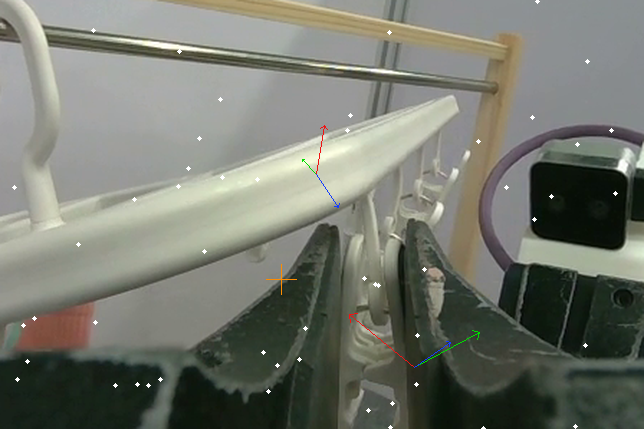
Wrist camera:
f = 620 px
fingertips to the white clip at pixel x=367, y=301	0.7 in
